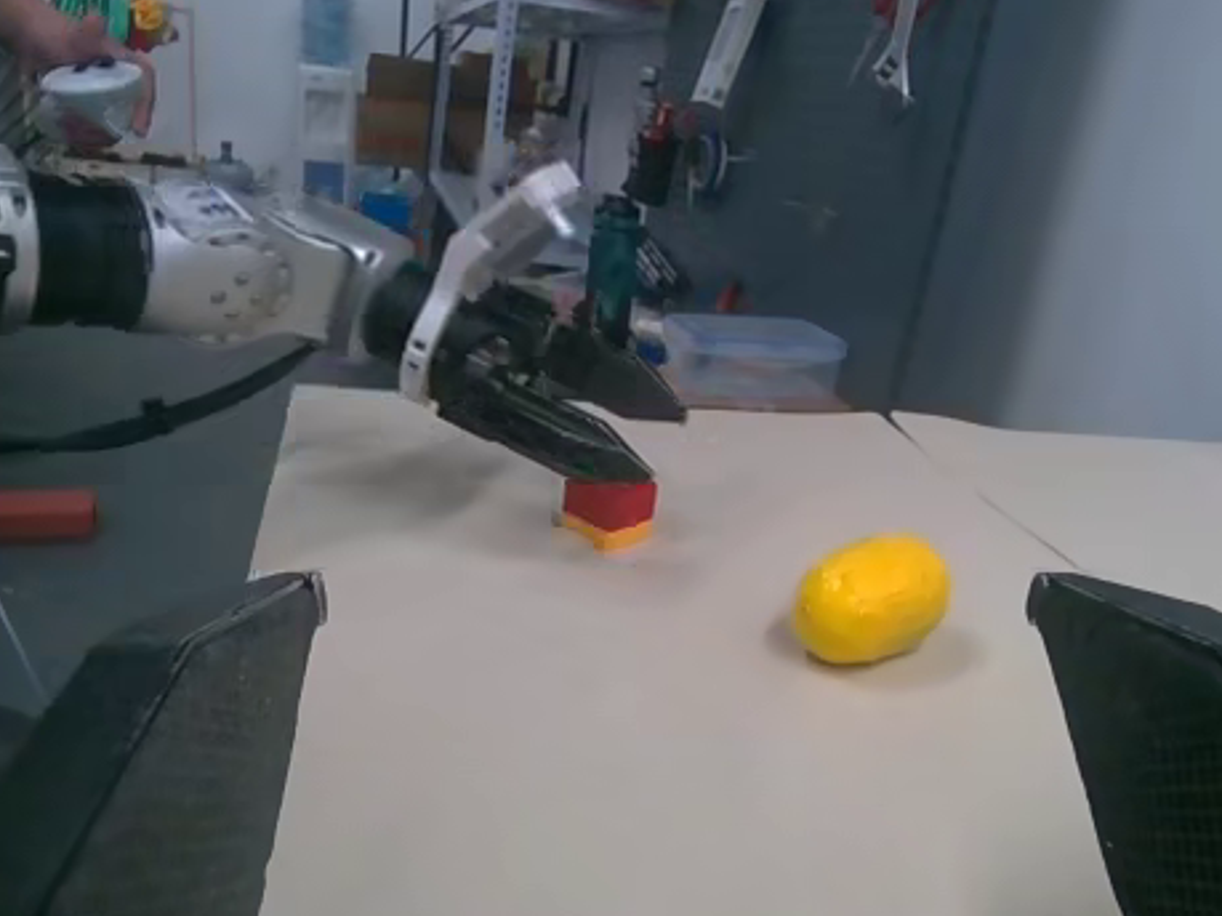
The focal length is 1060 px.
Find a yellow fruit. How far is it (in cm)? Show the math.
Location: (877, 595)
Endpoints: (794, 623), (950, 576)
Span in the image = √((950 − 794)² + (623 − 576)²) = 163 px
True span ≈ 6.2 cm
Distance = focal length × true span / span in the image = 1060 × 6.2 / 163 = 40.3 cm
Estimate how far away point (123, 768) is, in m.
0.062
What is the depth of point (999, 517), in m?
0.566
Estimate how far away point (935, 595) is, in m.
0.389
